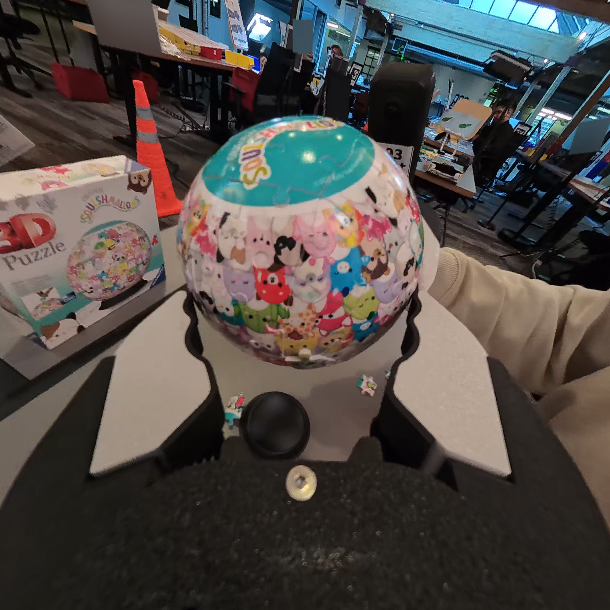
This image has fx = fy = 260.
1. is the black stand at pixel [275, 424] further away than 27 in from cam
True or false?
False
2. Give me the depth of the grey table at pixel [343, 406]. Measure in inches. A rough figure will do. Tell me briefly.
It's about 15 in away.
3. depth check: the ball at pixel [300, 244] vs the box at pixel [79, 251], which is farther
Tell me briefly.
It would be the box.
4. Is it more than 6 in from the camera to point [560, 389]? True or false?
True
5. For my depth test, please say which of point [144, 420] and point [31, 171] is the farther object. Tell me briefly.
Point [31, 171] is further.
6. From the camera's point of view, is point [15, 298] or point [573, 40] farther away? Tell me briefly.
That's point [573, 40].
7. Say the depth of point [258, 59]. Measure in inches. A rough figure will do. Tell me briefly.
Its depth is about 132 in.
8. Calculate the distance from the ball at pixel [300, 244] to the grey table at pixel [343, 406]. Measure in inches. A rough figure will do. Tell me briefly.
About 13 in.
